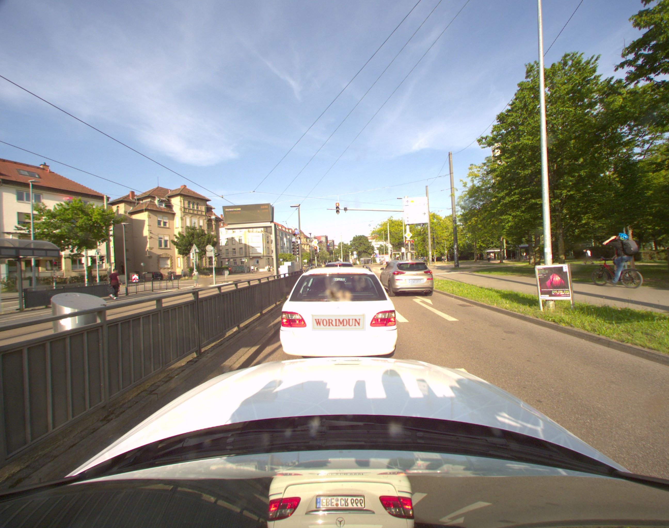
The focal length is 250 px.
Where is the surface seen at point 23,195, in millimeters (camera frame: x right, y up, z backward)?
(-41613, 8765, -32959)

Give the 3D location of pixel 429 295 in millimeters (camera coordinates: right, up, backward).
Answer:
(3959, -1442, -10978)

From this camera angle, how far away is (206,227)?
52197 mm

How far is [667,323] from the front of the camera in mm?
4572

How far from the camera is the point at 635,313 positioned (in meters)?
5.37

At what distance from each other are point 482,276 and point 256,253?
222 ft

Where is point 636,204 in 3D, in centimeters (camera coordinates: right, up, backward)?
(1262, 244, -1062)

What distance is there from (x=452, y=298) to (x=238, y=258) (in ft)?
245

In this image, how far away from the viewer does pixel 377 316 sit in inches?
135

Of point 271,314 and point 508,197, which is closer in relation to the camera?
point 271,314

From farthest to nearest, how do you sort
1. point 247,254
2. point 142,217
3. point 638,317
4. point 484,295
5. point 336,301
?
1. point 247,254
2. point 142,217
3. point 484,295
4. point 638,317
5. point 336,301

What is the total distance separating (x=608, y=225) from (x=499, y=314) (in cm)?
921

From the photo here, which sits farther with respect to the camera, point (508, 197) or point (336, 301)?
point (508, 197)

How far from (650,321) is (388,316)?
537 centimetres

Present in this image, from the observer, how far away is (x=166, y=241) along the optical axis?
4685cm

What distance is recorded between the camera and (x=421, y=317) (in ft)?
22.6

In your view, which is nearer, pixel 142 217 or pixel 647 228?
pixel 647 228

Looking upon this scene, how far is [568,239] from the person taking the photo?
51.1 feet

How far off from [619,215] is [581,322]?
967 centimetres

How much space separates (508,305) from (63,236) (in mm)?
40921

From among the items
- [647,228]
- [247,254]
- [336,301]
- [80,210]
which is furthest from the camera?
[247,254]

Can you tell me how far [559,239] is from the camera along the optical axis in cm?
1402

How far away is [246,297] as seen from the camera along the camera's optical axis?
5565mm
